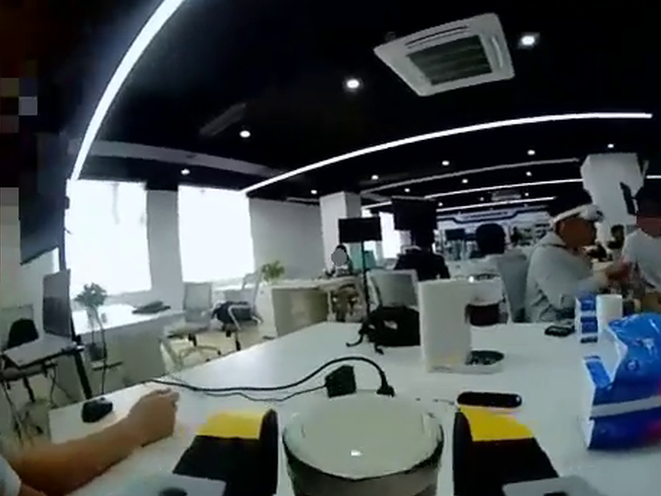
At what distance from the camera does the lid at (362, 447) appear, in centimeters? 7.8
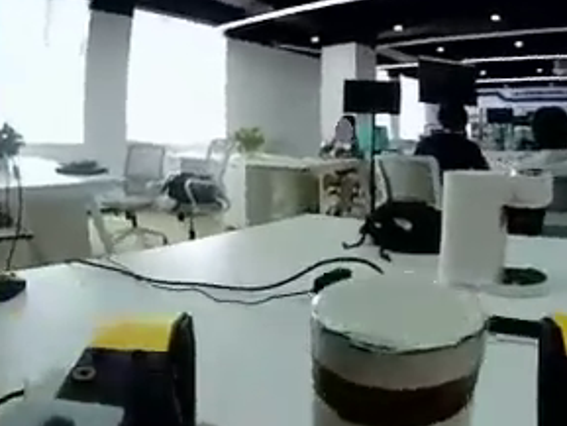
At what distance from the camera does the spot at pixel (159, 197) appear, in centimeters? 328.3
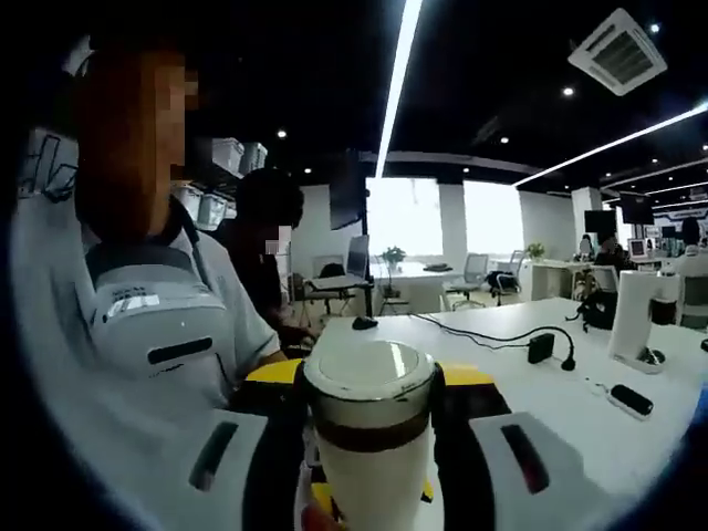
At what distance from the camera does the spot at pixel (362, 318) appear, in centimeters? 84.1
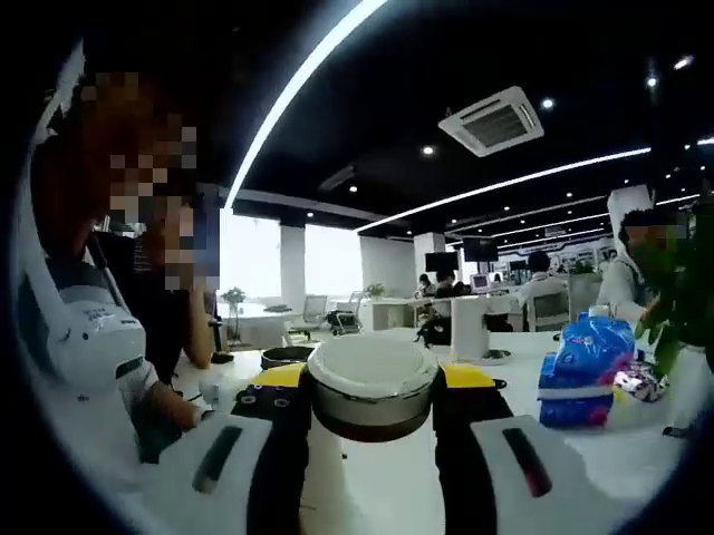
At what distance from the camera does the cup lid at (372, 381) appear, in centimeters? 8.8
